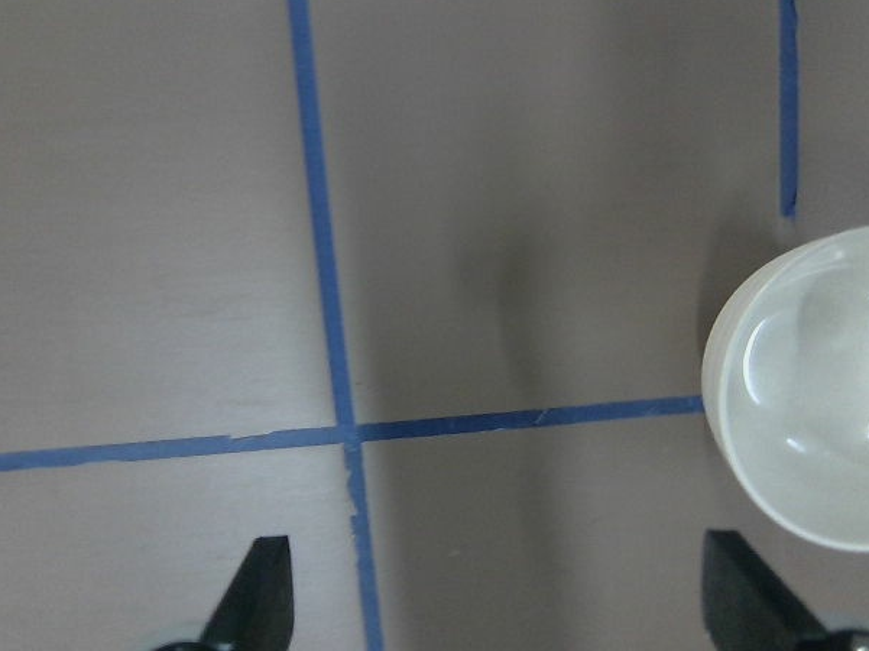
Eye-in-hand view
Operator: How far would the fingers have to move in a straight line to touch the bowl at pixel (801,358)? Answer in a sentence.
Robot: I'd put it at 27.1 cm.
